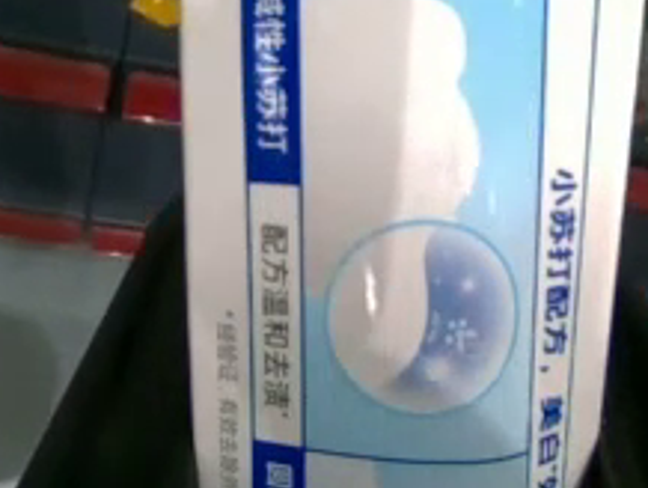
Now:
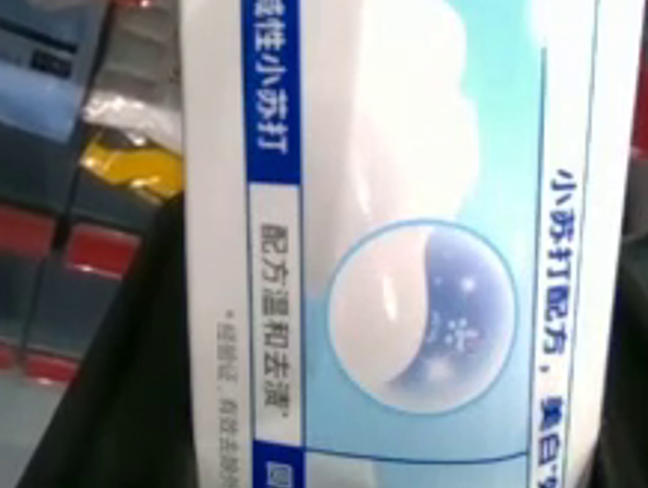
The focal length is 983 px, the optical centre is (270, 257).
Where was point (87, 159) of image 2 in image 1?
[138, 2]
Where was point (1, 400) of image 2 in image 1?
[70, 275]
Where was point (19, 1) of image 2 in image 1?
out of view
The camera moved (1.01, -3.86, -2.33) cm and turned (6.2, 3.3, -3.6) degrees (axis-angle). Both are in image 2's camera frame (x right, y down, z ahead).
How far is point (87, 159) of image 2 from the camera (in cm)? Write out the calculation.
In image 1: (138, 2)
Lens distortion: small
Corrected for the turn = (138, 2) rotated by (-6.2, -3.3, 3.6) degrees = (96, 102)
Disparity in y = 102 - 159 = -57 px
Pixels from centre = 102 - 257 = -155 px
Depth = (focal length · move down - pixels from centre · move ahead) / disparity = (983 · (-3.86) - (-155) · (-2.33)) / (-57) = (-3794.38 - 361.15) / (-57) = -4155.53 / (-57) = 72.9 cm
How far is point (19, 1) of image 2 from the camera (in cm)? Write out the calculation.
In image 1: out of view, so can't triangulate
Depth ≈ 67.9 cm
